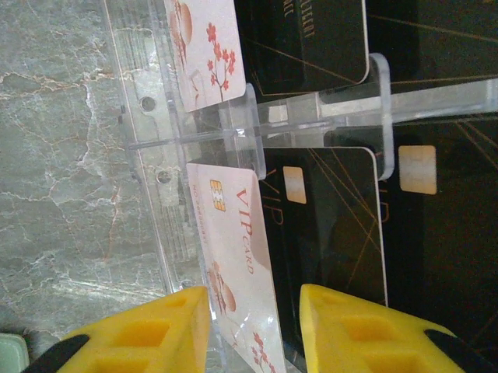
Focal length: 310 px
[request] Please give the horizontal and the vertical move that line up the jaws with the thin credit card located at x=319, y=192. [millimetres]
[reply] 18 to the right; 35 up
